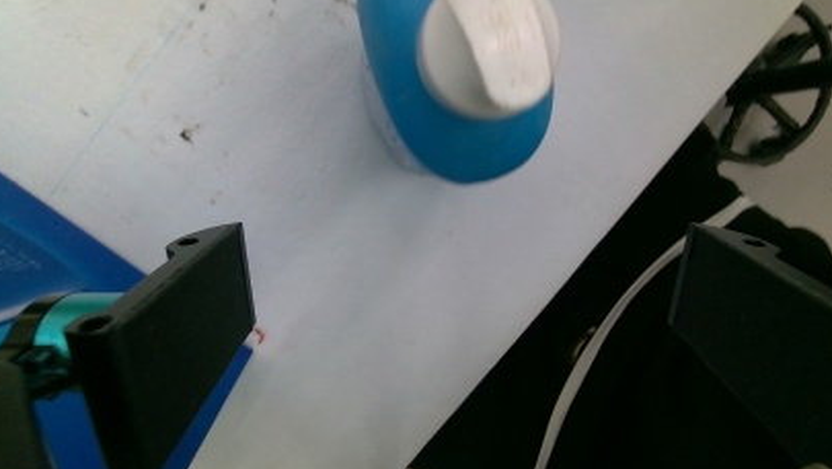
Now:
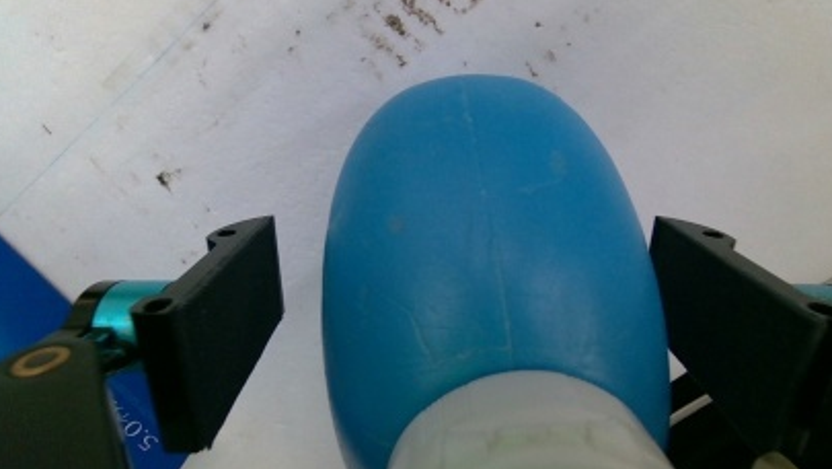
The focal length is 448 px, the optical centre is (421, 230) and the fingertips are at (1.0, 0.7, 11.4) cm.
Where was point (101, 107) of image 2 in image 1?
[127, 86]
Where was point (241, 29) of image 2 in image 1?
[230, 4]
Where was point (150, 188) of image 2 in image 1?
[176, 145]
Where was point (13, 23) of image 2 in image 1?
[46, 30]
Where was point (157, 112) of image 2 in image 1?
[172, 81]
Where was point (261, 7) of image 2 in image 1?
out of view
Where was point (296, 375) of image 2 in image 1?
[322, 280]
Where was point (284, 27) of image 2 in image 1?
out of view
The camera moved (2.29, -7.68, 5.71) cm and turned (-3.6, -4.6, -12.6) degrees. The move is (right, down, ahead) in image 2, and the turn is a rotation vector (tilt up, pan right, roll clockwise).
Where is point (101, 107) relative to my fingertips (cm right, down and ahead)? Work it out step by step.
Same point in image 1: (127, 86)
Lens distortion: small
Without the rotation = (127, 86) rotated by (3.6, 4.6, 12.6) degrees = (209, 5)
Parallax in x = 209 - 101 = 108 px
Pixels from centre = 209 - 421 = -212 px
Depth = (focal length * move right - pixels from centre * move ahead) / parallax = (448 * 2.29 - (-212) * 5.71) / 108 = (1025.92 - (-1210.52)) / 108 = 2236.44 / 108 = 20.7 cm
Right of the camera: about -15.0 cm
Down from the camera: about -5.7 cm
From the fingertips = (right, down, depth) - fingertips = (-15.0, -5.7, 20.7) - (1.0, 0.7, 11.4) = (-16.0, -6.4, 9.3) cm
Between the fingers? no
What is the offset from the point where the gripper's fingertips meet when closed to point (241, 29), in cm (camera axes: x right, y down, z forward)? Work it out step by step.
Same point in image 1: (230, 4)
Lens distortion: small
Without the rotation = (230, 4) rotated by (3.6, 4.6, 12.6) degrees = (322, -59)
Parallax in y = -59 - 29 = -88 px
Pixels from centre = -59 - 230 = -289 px
Depth = (focal length * move down - pixels from centre * move ahead) / parallax = (448 * (-7.68) - (-289) * 5.71) / (-88) = (-3440.64 - (-1650.19)) / (-88) = -1790.45 / (-88) = 20.3 cm
Right of the camera = (x - centre x) * depth / focal length = (241 - 421) * 20.3 / 448 = -8.2 cm
Down from the camera = (y - centre y) * depth / focal length = (29 - 230) * 20.3 / 448 = -9.1 cm
From the fingertips = (right, down, depth) - fingertips = (-8.2, -9.1, 20.3) - (1.0, 0.7, 11.4) = (-9.2, -9.8, 8.9) cm
Between the fingers? no
